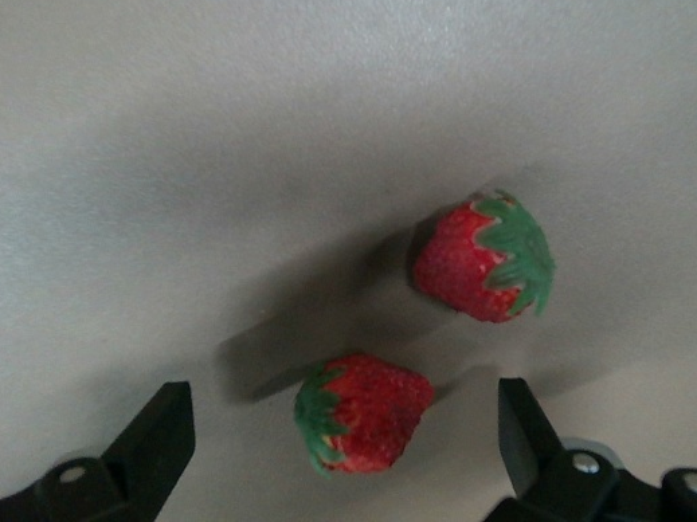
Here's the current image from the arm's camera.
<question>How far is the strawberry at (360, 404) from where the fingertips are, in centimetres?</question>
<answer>2.6 centimetres</answer>
